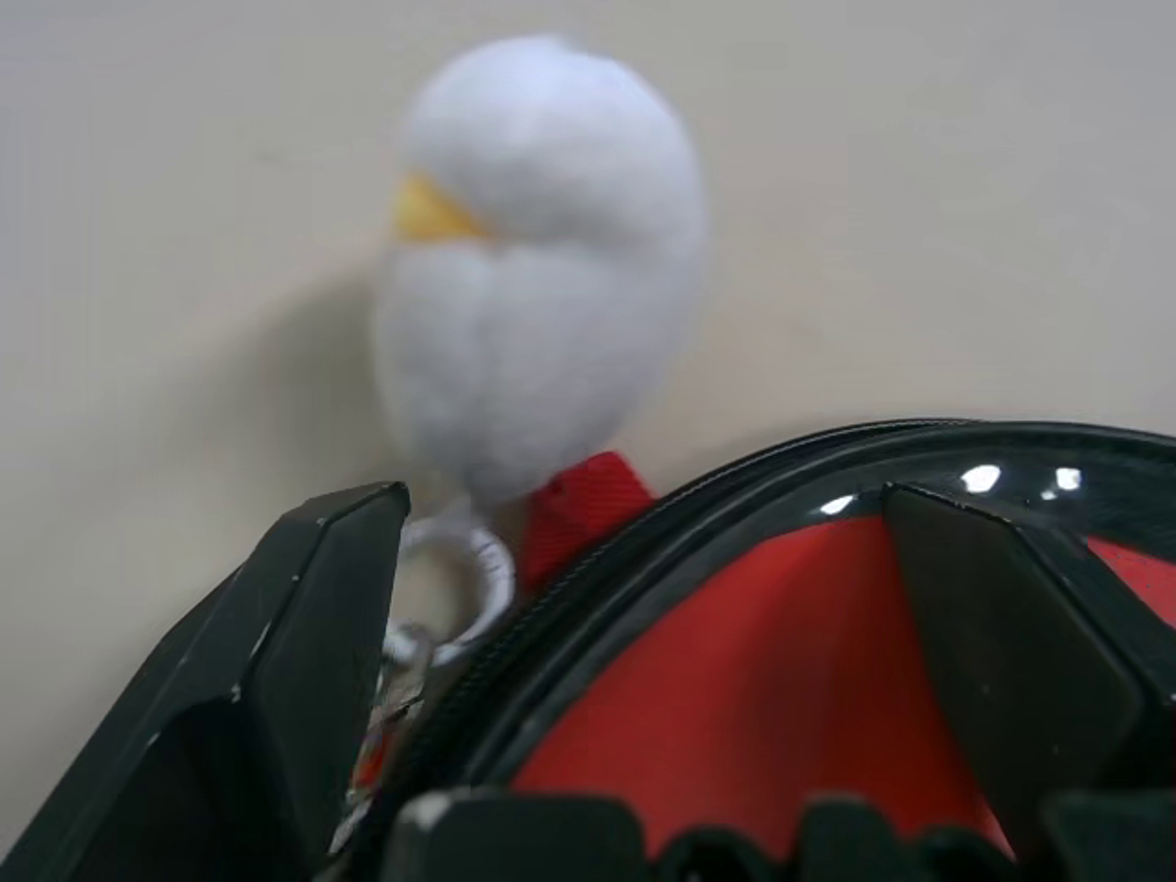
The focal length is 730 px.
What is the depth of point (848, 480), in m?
0.11
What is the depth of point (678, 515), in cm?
10.4
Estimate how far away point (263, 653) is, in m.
0.06
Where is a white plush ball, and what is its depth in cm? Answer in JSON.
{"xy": [542, 258], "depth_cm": 8.4}
